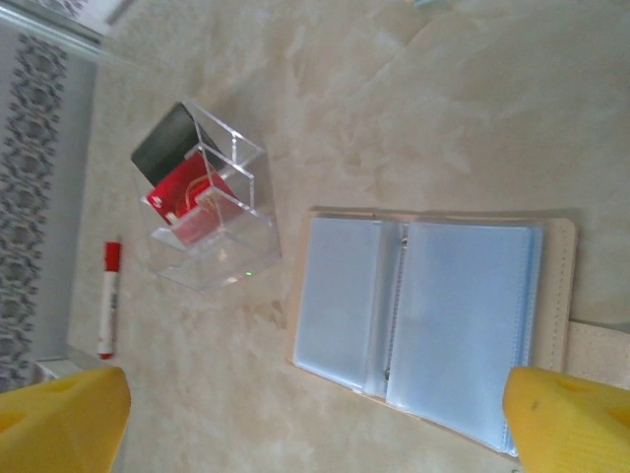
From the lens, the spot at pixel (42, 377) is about 53.8cm away.
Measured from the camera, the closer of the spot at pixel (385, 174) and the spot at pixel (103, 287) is the spot at pixel (385, 174).
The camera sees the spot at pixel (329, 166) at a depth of 26.1cm.
